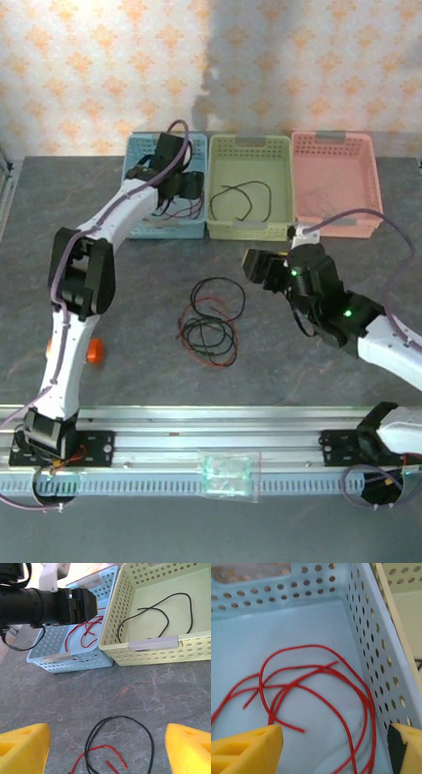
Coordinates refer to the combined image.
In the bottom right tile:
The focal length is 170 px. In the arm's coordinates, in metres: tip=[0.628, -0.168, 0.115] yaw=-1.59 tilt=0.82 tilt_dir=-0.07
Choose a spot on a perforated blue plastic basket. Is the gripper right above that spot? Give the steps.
Perforated blue plastic basket: pixel (376, 651)
Going straight down, the gripper lands at: (329, 734)
Gap right in the picture: about 0.040 m
Gap up in the picture: about 0.068 m
Picture right, in the arm's axes = (cos(yaw), sin(yaw)) = (cos(-1.59), sin(-1.59)) = (-0.019, -1.000)
Picture up, in the arm's axes = (-sin(yaw), cos(yaw)) = (1.000, -0.019)
Move = gap right * picture right + gap up * picture up = 0.040 * (-0.019, -1.000) + 0.068 * (1.000, -0.019) = (0.067, -0.041) m
Target = tip + move = (0.628, -0.168) + (0.067, -0.041) = (0.695, -0.209) m
Distance to move = sqrt(0.067^2 + (-0.041)^2) = 0.079 m
Lined up (within 0.02 m)? 0.079 >= 0.02, so no
